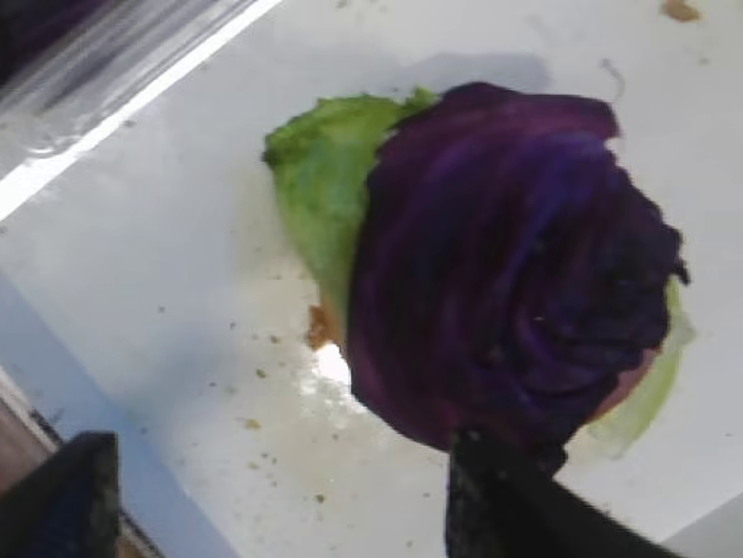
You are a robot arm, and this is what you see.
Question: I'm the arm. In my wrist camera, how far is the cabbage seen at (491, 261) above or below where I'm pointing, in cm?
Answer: 2.2cm up

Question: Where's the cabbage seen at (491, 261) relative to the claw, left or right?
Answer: right

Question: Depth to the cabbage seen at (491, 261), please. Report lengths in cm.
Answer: 16.5cm

